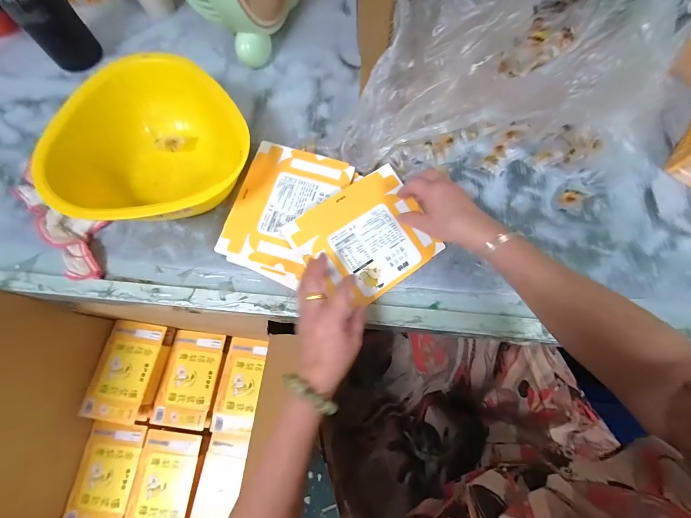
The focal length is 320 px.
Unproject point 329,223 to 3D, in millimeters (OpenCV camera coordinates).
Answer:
(-20, -44, 404)

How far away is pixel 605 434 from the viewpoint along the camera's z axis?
0.380 m

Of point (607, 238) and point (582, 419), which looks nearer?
point (582, 419)

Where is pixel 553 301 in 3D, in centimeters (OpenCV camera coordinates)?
(19.0, 3.9, 29.1)

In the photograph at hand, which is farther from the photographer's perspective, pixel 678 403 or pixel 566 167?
pixel 566 167

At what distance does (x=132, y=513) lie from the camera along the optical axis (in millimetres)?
547

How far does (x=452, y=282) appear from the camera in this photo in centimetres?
42.0

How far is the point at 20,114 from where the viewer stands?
506mm

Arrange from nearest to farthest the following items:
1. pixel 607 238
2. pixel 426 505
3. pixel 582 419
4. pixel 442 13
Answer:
pixel 426 505 < pixel 442 13 < pixel 582 419 < pixel 607 238

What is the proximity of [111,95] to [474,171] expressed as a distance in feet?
1.613

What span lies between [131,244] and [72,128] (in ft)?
0.495

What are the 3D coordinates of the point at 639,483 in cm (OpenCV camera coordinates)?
(19.6, 15.0, 21.3)

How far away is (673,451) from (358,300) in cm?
27.2

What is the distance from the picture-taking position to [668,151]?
0.478 metres

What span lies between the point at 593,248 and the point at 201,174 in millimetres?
576

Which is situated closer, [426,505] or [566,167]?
[426,505]

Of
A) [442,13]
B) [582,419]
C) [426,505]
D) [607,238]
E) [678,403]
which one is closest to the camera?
[678,403]

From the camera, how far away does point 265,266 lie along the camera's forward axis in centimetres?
40.5

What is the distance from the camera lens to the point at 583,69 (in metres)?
0.302

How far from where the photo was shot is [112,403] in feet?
1.860

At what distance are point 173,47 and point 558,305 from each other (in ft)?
2.229

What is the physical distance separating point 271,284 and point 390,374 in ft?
0.983

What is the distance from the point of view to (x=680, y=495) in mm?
194
